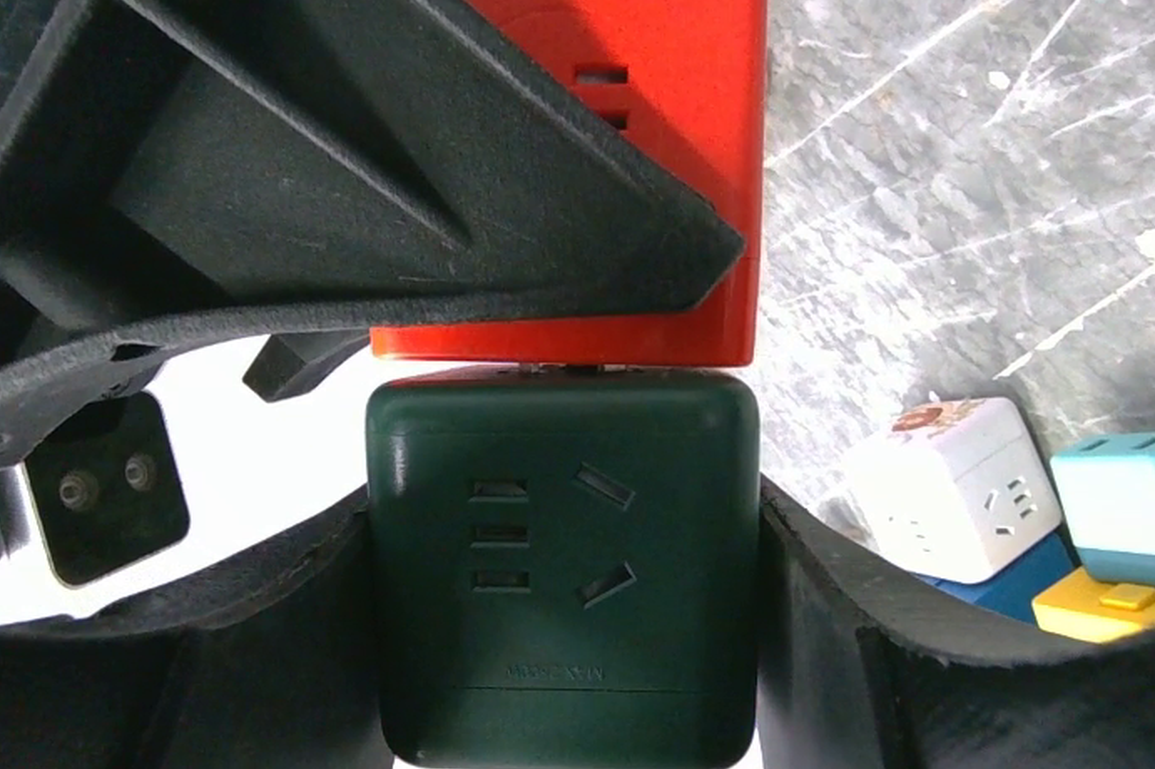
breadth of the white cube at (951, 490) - 7.3 centimeters
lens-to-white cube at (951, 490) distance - 27.3 centimeters
